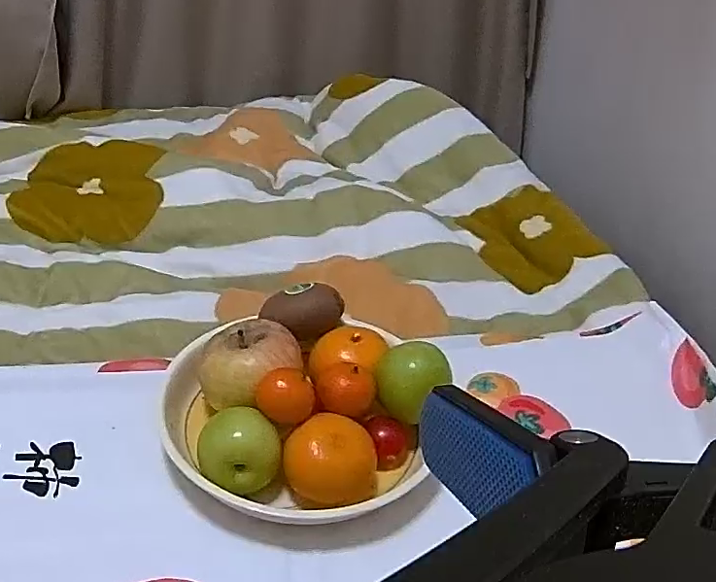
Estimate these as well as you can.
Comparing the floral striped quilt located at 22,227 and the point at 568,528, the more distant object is the floral striped quilt located at 22,227.
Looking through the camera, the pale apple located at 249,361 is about 46.9 cm away.
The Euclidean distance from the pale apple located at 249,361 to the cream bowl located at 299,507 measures 10.1 cm.
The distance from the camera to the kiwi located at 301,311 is 52.5 cm.
